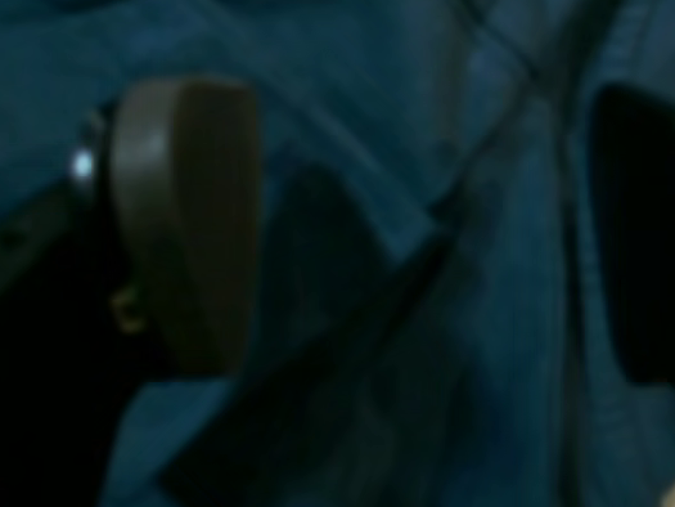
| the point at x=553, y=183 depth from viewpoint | 12 cm. |
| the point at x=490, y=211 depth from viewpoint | 12 cm. |
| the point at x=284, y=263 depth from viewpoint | 11 cm. |
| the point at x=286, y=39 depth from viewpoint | 11 cm. |
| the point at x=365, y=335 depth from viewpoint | 11 cm. |
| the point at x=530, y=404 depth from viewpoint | 12 cm. |
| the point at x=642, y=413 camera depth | 12 cm. |
